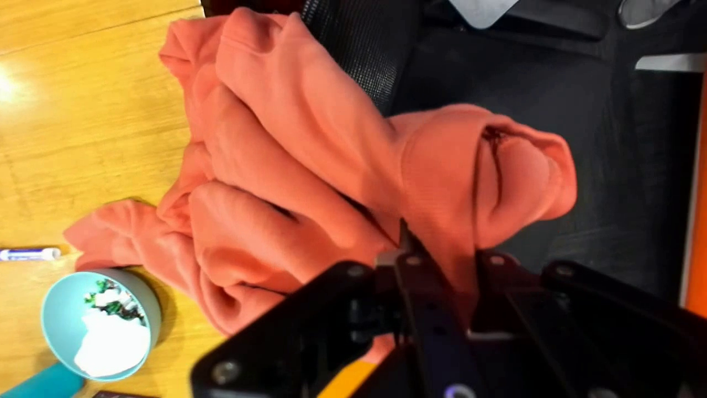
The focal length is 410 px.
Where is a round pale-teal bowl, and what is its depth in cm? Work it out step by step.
Position in the image: (62, 315)
Edge pixels: (42, 332), (161, 319)
Size in the image = sqrt((161 - 42)^2 + (332 - 319)^2) = 120 px
True size ≈ 18.2 cm
Depth = focal length * true size / size in the image = 410 * 18.2 / 120 = 62.2 cm
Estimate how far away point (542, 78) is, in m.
0.788
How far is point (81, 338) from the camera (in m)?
0.653
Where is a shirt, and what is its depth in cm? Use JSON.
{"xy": [309, 166], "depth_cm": 18.0}
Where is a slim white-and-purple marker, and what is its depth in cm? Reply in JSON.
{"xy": [30, 255], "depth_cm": 64.7}
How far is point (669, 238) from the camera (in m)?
1.311
